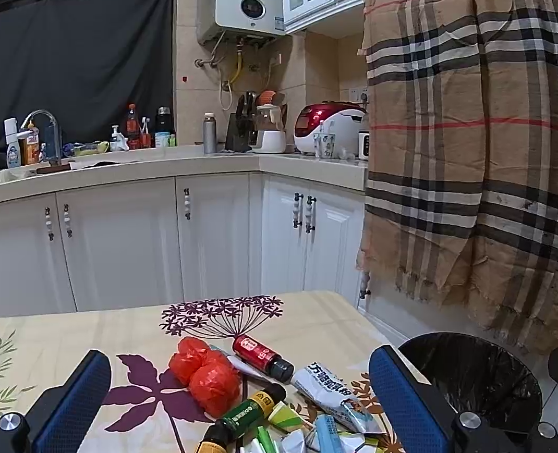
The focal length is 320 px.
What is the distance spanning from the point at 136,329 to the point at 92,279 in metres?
0.825

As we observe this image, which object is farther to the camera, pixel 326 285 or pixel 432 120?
pixel 326 285

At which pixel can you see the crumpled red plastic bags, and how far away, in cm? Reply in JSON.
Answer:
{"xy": [206, 375], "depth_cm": 24.2}

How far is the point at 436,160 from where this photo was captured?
1.823 ft

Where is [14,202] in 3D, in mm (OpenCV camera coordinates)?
(-880, -112, 806)

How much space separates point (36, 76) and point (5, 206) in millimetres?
878

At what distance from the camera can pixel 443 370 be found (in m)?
0.481

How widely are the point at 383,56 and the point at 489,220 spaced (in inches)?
16.38

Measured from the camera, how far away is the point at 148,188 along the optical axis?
106.1cm

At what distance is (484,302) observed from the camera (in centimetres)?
47.9

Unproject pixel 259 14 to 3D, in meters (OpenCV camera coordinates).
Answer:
(-0.061, -1.067, 1.349)

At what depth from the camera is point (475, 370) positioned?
0.460 metres

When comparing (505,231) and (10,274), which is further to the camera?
(10,274)

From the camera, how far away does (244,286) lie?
1.371 m

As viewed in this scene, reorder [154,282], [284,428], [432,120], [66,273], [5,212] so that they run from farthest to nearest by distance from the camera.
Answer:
1. [154,282]
2. [66,273]
3. [5,212]
4. [432,120]
5. [284,428]

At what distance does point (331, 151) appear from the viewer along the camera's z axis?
44.37 inches

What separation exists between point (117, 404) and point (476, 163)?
24.46 inches

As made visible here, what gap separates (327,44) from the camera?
1481 millimetres
